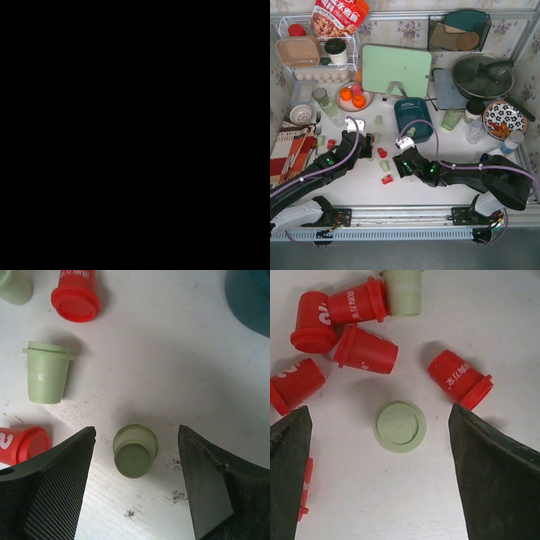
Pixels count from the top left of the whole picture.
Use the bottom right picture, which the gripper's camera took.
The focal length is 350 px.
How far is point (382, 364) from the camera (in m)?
0.261
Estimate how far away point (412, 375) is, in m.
0.280
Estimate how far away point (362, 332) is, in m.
0.260
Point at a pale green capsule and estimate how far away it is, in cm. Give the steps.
Location: (400, 426)
Opposite edges: (400, 400), (400, 453)
Size in the image = 453 - 400 = 53 px
Physical size ≈ 3.5 cm
Distance from the camera = focal length * physical size / size in the image = 350 * 3.5 / 53 = 23.1 cm
